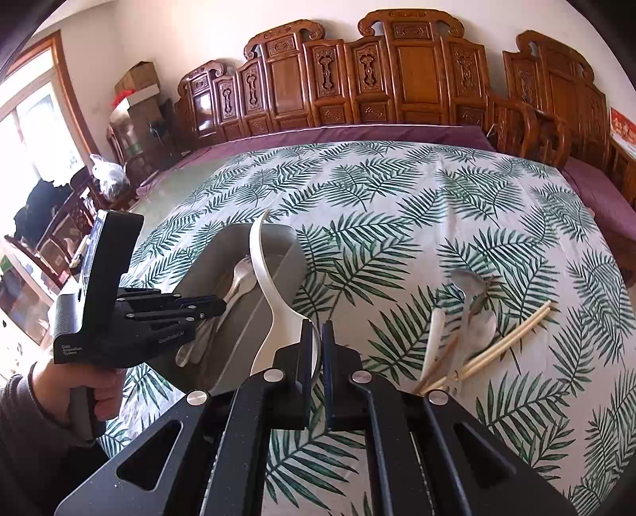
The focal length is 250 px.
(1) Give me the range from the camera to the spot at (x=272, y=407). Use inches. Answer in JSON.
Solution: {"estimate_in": 2.7}
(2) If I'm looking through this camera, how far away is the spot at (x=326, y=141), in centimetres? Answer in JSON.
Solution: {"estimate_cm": 94.5}
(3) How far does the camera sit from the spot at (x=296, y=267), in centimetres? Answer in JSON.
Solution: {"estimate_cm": 26.8}
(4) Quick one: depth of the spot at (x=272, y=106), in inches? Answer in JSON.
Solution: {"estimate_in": 47.1}
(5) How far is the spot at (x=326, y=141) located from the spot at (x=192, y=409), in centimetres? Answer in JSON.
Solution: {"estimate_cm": 106.3}
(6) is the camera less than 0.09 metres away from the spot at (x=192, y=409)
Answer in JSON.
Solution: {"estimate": true}
